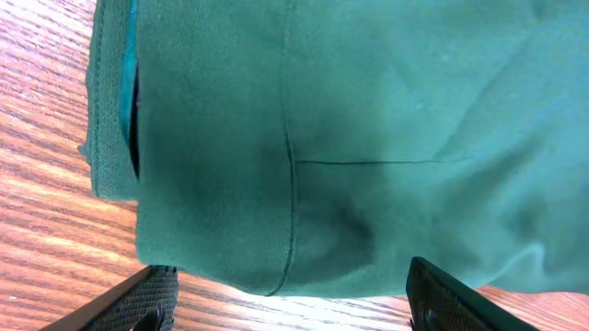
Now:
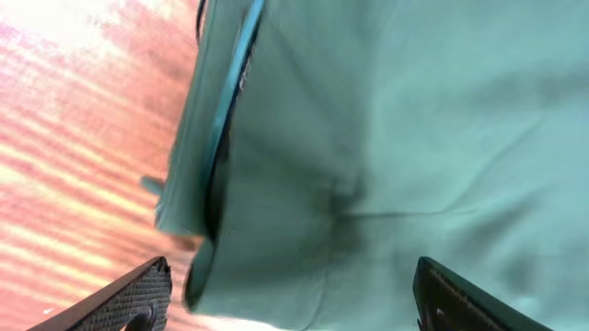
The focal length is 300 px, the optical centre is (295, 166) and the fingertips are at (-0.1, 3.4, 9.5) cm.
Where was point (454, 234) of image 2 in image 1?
[446, 185]
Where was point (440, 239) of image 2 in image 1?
[431, 190]
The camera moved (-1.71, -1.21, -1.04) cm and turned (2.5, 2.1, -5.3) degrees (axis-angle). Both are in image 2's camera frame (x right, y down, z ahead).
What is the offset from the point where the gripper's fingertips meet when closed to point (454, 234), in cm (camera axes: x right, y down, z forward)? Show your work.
Same point in image 1: (446, 185)
Lens distortion: small
With the camera's turn undone = (446, 185) rotated by (-2.5, -2.1, 5.3) degrees = (430, 211)
Shift in x = 430 − 454 = -24 px
Pixels from centre = 430 − 295 = 135 px
Depth = (focal length × move right − pixels from centre × move ahead) ÷ shift = (300 × (-1.71) − 135 × (-1.04)) ÷ (-24) = (-513 − (-140.4)) ÷ (-24) = -372.6 ÷ (-24) = 15.5 cm
Right of the camera = (x − centre x) × depth ÷ focal length = (454 − 295) × 15.5 ÷ 300 = 8.2 cm
Down from the camera = (y − centre y) × depth ÷ focal length = (234 − 166) × 15.5 ÷ 300 = 3.5 cm
Offset = (right, down, depth) − fingertips = (8.2, 3.5, 15.5) − (-0.1, 3.4, 9.5) = (8.3, 0.1, 6.0) cm
Is that point where the fingertips would close? no
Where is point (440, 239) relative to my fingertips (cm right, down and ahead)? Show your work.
Same point in image 1: (431, 190)
Lens distortion: small
With the camera's turn undone = (431, 190) rotated by (-2.5, -2.1, 5.3) degrees = (415, 215)
Shift in x = 415 − 440 = -25 px
Pixels from centre = 415 − 295 = 120 px
Depth = (focal length × move right − pixels from centre × move ahead) ÷ shift = (300 × (-1.71) − 120 × (-1.04)) ÷ (-25) = (-513 − (-124.8)) ÷ (-25) = -388.2 ÷ (-25) = 15.5 cm
Right of the camera = (x − centre x) × depth ÷ focal length = (440 − 295) × 15.5 ÷ 300 = 7.5 cm
Down from the camera = (y − centre y) × depth ÷ focal length = (239 − 166) × 15.5 ÷ 300 = 3.8 cm
Offset = (right, down, depth) − fingertips = (7.5, 3.8, 15.5) − (-0.1, 3.4, 9.5) = (7.6, 0.4, 6.0) cm
Is that point where the fingertips would close? no
